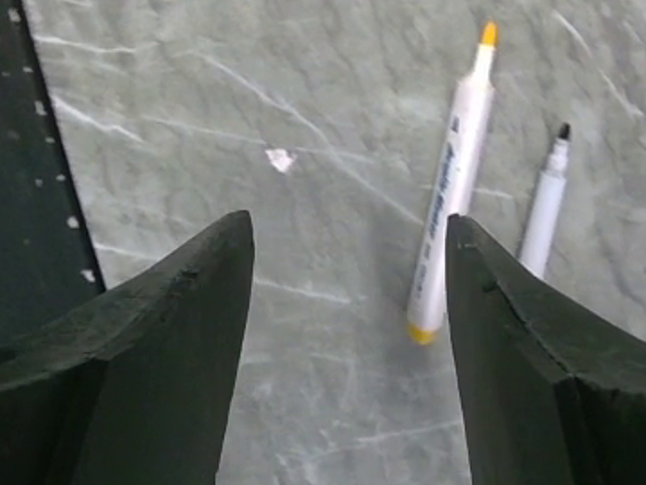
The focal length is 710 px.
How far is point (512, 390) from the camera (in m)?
0.078
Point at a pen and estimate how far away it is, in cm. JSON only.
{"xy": [458, 164], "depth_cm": 23.0}
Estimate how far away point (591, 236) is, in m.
0.246
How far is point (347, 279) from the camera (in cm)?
25.2
